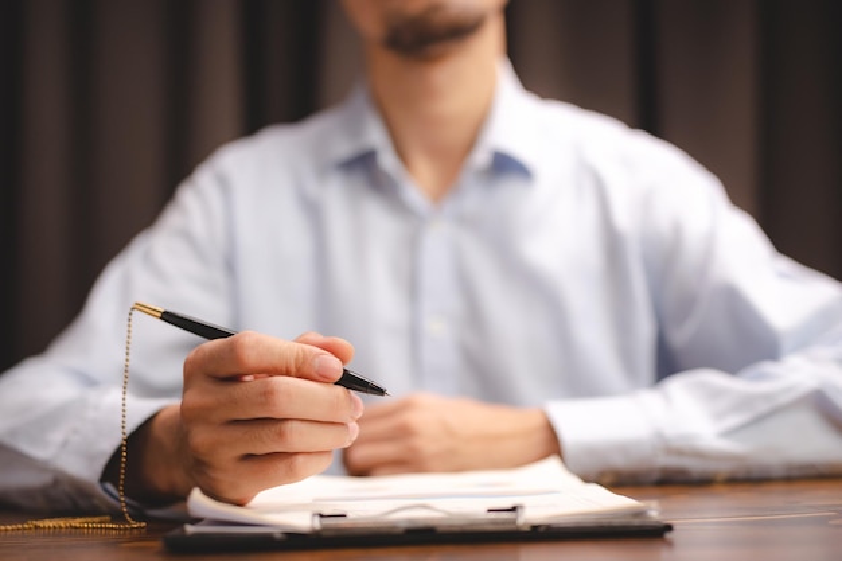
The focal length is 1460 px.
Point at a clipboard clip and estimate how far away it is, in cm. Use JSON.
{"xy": [416, 521], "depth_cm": 64.5}
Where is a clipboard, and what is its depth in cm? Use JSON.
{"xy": [417, 510], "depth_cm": 67.2}
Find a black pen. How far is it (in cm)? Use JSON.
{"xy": [221, 334], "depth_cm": 72.2}
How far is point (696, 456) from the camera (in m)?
0.951
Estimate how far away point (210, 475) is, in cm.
72.9
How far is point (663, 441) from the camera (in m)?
0.954
